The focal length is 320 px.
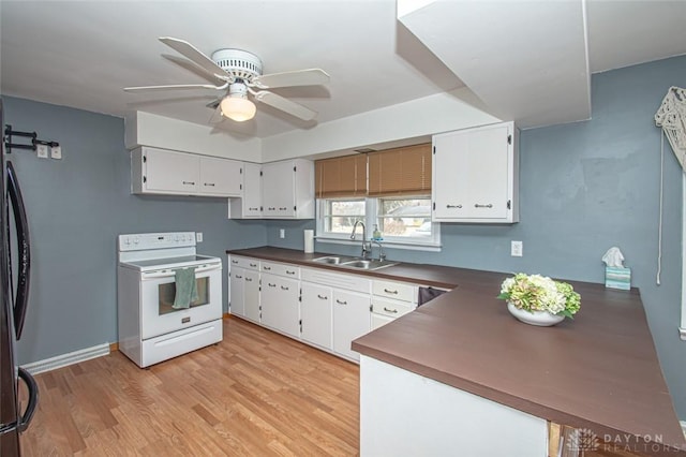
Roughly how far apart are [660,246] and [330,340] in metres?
2.52

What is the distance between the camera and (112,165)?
3.17m

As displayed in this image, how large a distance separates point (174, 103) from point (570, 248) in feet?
11.1

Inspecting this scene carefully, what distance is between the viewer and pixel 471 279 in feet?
7.69

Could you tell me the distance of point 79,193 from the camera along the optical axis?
299 centimetres

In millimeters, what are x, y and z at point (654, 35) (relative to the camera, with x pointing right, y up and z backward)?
(1657, 1024, -1686)

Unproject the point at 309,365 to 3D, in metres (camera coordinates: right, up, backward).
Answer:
(-0.30, -1.23, -2.85)

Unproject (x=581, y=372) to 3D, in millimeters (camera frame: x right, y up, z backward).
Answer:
(737, -446, -979)

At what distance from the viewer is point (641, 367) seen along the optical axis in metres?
1.01

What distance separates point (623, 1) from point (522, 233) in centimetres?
151

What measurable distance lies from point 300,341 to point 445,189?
2.09 metres

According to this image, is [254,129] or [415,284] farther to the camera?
[254,129]

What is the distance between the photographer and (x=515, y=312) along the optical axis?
4.64 feet

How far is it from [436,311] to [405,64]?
1.52 meters

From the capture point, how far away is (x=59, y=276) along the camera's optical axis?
113 inches

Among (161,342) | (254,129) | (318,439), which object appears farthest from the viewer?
(254,129)

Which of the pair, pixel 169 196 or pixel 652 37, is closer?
pixel 652 37

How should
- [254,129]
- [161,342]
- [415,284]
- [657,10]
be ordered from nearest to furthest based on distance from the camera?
[657,10] < [415,284] < [161,342] < [254,129]

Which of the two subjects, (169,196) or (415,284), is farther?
(169,196)

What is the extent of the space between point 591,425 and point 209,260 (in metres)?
3.22

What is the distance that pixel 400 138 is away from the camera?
2752 mm

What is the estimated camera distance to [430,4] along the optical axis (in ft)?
3.36

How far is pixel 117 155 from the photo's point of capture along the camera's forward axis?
320cm
